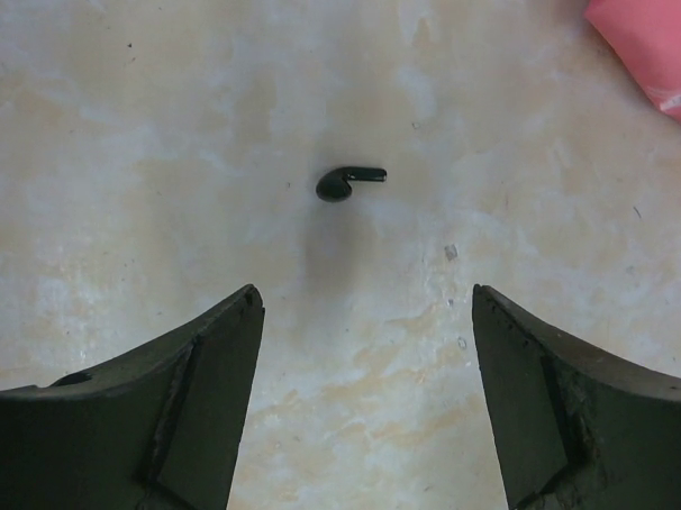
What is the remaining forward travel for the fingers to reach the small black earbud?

5.8 cm

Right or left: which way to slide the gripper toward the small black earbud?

left

